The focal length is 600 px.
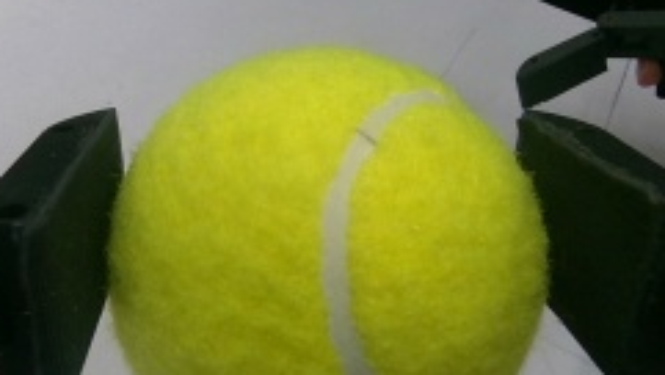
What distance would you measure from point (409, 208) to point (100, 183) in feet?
0.172

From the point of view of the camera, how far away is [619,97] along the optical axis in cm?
37.5

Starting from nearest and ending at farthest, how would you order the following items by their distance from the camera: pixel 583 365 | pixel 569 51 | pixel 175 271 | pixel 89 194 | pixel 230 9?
pixel 175 271, pixel 89 194, pixel 583 365, pixel 569 51, pixel 230 9

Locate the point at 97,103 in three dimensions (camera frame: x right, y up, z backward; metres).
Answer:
(-0.118, 0.042, -0.293)

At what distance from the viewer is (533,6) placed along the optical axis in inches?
16.75

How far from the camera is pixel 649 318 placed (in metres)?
0.082

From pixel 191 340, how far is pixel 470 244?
0.104 ft

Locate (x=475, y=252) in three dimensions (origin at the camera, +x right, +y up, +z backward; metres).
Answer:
(0.015, -0.007, -0.066)

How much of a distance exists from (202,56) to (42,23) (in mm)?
92

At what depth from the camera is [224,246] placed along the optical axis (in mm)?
61

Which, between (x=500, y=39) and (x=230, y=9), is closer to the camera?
(x=230, y=9)

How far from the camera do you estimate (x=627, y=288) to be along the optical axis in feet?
0.273

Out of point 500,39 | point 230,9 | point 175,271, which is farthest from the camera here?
point 500,39

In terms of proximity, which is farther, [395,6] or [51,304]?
[395,6]

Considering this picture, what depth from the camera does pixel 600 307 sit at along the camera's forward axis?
3.52 inches

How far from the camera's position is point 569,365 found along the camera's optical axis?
0.833ft

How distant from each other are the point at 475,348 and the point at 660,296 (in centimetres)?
3.0

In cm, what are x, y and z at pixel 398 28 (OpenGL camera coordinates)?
(4.0, 9.9, -38.1)

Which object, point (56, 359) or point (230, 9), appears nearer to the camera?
point (56, 359)

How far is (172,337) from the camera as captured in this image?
65 millimetres

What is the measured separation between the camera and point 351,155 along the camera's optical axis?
0.062 meters

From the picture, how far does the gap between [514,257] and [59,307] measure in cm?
5.7
